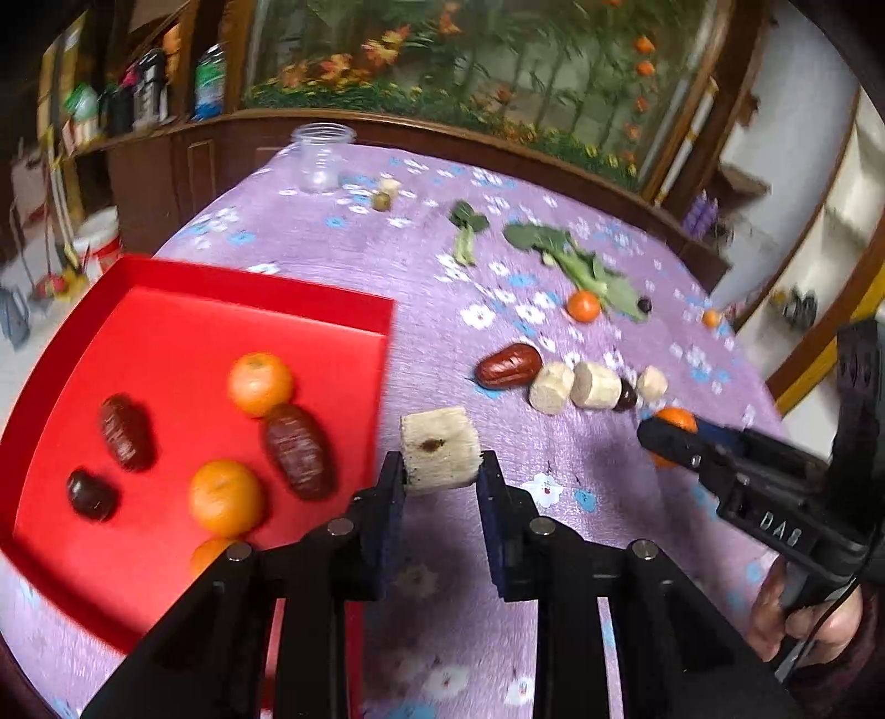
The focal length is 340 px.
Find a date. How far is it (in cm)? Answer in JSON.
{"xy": [514, 365], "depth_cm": 22.3}
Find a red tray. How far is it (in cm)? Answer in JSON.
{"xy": [161, 331], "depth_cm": 17.8}
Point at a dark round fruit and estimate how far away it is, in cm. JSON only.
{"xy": [628, 395], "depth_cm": 24.2}
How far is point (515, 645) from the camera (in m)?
0.13
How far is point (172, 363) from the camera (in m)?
0.17
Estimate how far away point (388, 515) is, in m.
0.09
